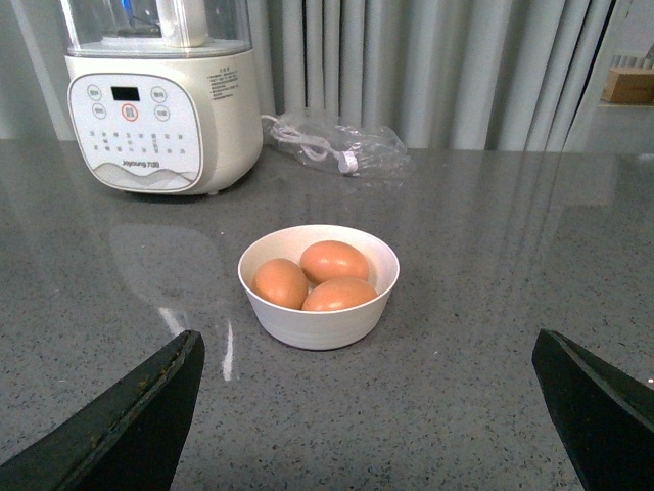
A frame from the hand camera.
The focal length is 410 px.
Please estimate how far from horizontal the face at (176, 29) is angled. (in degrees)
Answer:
85
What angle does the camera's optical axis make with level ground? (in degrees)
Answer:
30
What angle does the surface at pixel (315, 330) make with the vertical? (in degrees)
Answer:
15
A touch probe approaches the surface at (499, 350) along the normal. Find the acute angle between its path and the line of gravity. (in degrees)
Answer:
0
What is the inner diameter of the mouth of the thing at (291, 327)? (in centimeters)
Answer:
11.0
